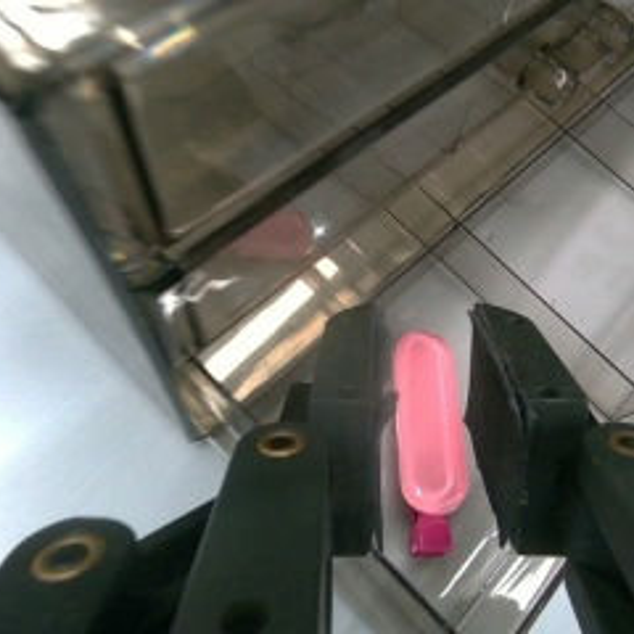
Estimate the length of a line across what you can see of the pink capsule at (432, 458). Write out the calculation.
Real span ~ 5.1 cm
Opposite edges: (422, 330), (440, 557)
Apparent span = sqrt((440 - 422)**2 + (557 - 330)**2) = 228 px
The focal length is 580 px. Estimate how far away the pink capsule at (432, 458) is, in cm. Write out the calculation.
Distance = focal length * real span / apparent span = 580 * 5.1 / 228 = 13.0 cm
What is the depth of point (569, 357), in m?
0.160
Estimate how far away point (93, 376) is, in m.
0.136
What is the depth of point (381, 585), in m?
0.128
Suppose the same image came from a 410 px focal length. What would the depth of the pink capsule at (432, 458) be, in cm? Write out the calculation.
Distance = focal length * real span / apparent span = 410 * 5.1 / 228 = 9.2 cm
